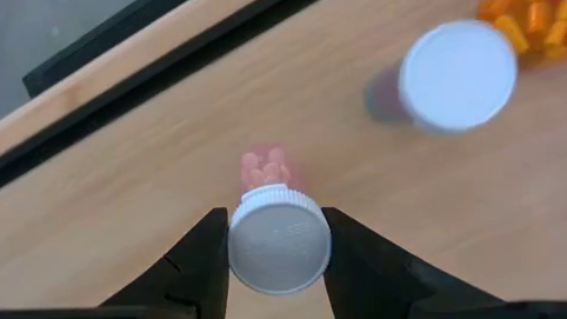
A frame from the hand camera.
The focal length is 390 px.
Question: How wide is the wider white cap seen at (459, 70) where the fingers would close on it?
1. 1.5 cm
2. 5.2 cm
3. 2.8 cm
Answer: 3

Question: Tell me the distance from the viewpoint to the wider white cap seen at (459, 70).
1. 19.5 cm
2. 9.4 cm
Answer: 2

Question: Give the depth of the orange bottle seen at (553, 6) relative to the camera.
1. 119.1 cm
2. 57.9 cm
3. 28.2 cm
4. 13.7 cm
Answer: 4

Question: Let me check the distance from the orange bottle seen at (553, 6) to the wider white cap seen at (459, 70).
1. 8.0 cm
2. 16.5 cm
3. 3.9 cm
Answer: 1

